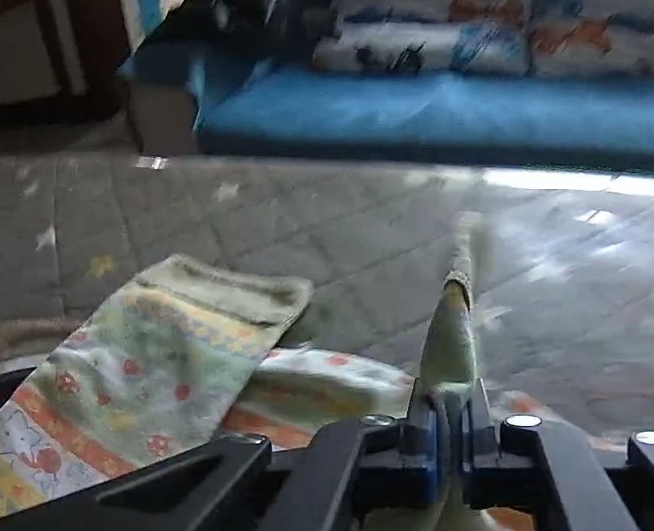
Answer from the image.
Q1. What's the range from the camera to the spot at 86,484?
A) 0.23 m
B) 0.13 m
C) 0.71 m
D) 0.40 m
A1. A

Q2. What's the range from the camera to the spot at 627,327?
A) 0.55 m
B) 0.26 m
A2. B

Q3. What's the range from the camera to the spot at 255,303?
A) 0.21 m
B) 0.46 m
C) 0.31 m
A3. C

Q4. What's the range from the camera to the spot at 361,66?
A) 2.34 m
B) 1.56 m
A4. B

